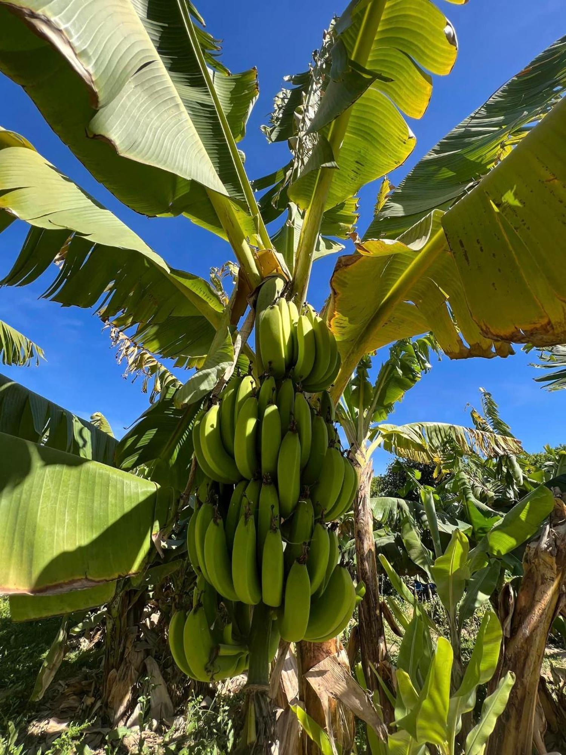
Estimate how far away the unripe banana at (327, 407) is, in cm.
132.1
